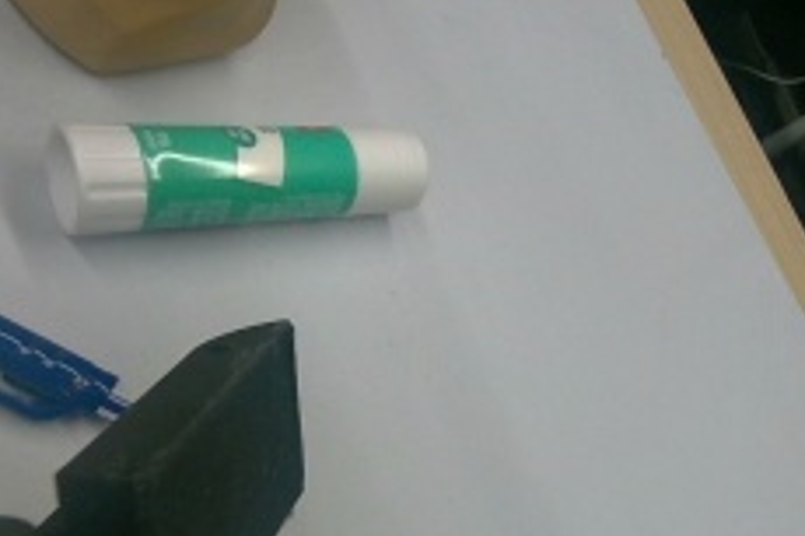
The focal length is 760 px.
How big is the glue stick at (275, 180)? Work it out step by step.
Real size ~ 9.6 cm
Endpoints: (50, 180), (425, 180)
Size in the image = 425 - 50 = 375 px
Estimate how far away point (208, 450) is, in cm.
7.5
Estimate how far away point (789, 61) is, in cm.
162.8
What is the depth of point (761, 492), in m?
0.314
